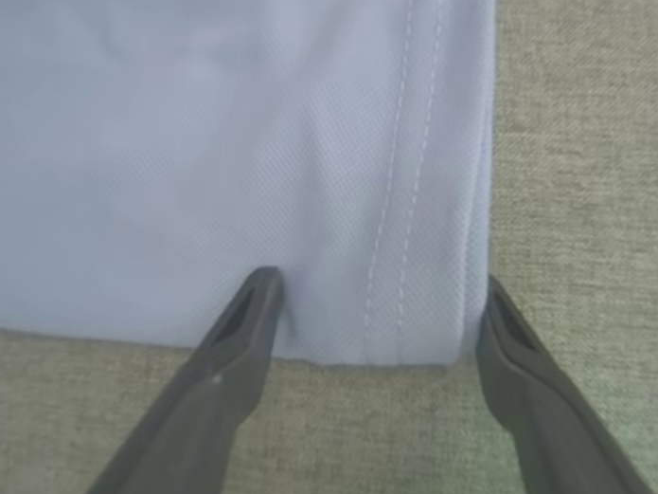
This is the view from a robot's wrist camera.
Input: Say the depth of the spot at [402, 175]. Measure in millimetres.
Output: 99 mm
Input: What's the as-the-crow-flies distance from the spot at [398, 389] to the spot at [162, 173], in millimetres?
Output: 72 mm
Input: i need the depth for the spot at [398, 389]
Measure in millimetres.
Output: 100 mm
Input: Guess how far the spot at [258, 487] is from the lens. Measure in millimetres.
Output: 101 mm
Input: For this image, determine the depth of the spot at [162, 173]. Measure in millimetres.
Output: 110 mm
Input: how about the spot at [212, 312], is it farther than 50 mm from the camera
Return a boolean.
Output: true
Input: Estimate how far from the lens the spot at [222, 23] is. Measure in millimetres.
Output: 110 mm
